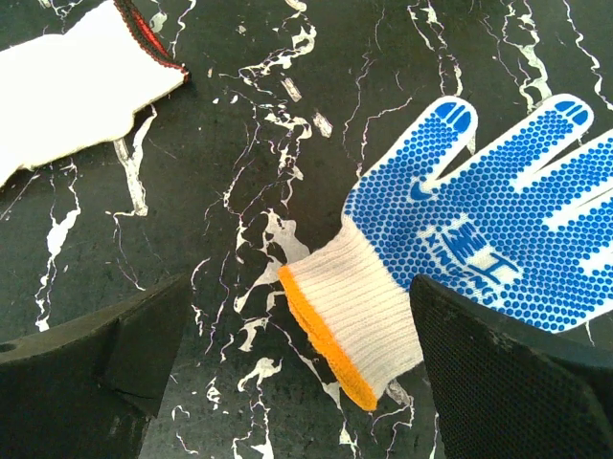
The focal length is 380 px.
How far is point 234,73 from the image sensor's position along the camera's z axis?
24.6cm

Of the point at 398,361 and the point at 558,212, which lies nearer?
the point at 398,361

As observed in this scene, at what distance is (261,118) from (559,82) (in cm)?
19.2

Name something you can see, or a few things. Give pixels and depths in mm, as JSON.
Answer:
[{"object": "red-trimmed white glove", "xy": [77, 86], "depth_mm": 228}, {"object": "blue-dotted glove", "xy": [498, 220], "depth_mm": 199}]

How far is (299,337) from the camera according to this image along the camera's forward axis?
0.605 feet

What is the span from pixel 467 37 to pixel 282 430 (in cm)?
26.7

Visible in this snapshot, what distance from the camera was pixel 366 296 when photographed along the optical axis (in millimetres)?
180

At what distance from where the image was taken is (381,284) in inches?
7.21

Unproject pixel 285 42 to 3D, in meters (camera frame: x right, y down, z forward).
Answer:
(-0.015, -0.131, 0.255)

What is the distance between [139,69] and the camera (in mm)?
233

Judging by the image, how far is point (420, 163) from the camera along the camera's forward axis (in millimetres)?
212

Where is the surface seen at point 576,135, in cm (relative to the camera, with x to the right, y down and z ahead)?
(15.9, -5.8, 21.9)

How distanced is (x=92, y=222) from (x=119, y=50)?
11.1 cm

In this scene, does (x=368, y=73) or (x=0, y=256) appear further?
(x=368, y=73)

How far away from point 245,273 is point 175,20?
0.196 meters

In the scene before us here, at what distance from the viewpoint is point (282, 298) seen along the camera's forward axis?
19.2 cm

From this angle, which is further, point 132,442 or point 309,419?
point 309,419

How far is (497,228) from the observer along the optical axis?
19.8cm
